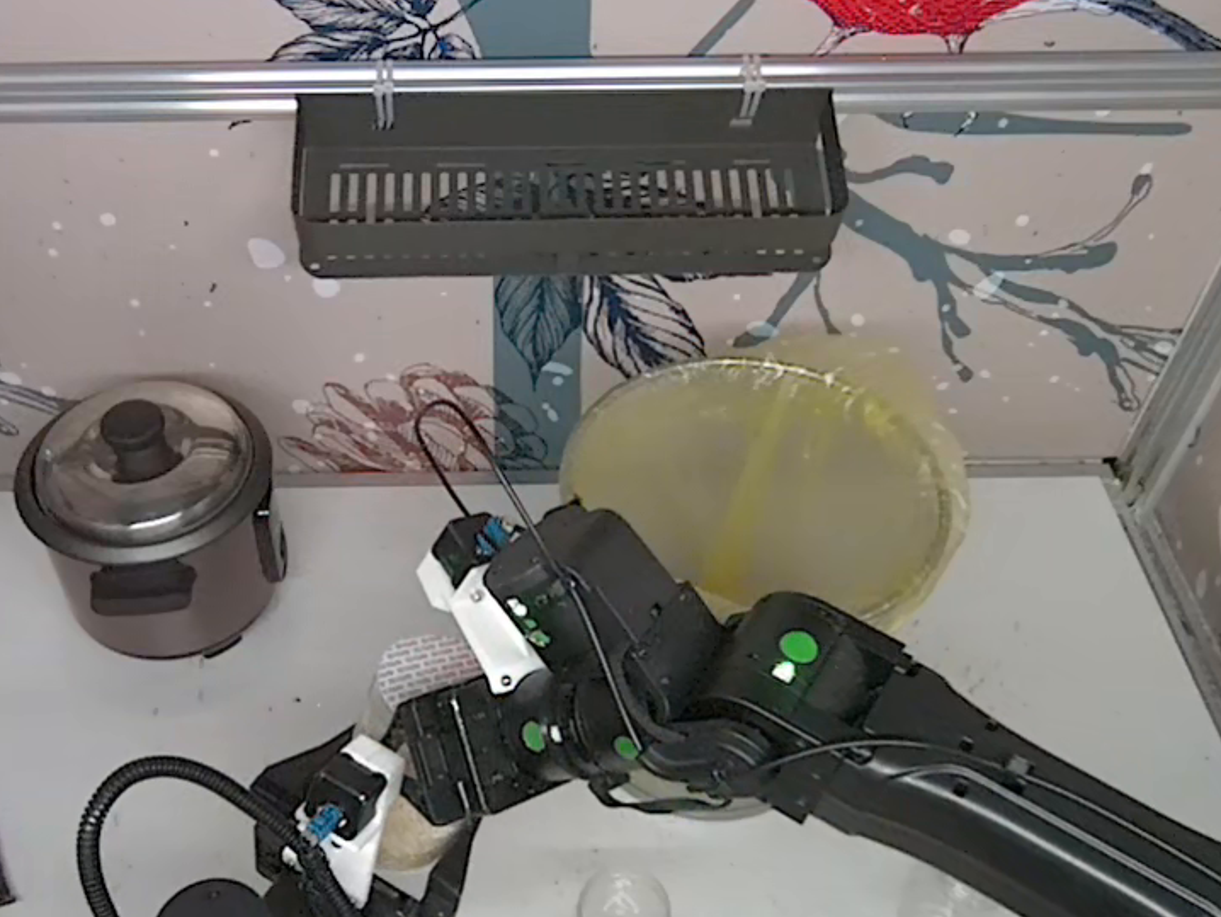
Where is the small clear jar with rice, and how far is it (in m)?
(623, 912), 0.848 m
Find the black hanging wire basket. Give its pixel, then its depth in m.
(635, 182), 1.084 m
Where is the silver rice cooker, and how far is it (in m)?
(148, 501), 0.994 m
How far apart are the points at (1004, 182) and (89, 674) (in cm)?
89.2
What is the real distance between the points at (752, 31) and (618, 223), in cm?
18.9
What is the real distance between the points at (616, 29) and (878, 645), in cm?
63.7
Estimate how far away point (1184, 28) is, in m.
0.94
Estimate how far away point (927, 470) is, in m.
0.85
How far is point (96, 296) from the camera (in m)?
1.12
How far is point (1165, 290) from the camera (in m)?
1.11
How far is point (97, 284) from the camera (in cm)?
111.1
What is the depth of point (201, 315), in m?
1.14
